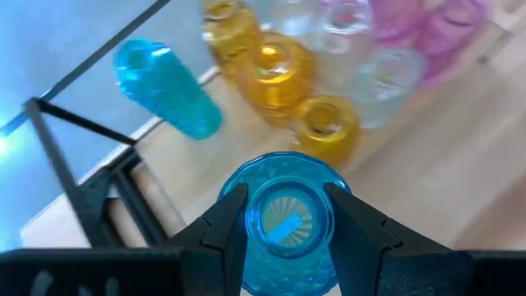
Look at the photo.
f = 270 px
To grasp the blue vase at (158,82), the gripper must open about 48 millimeters.
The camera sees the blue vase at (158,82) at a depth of 214 millimeters.
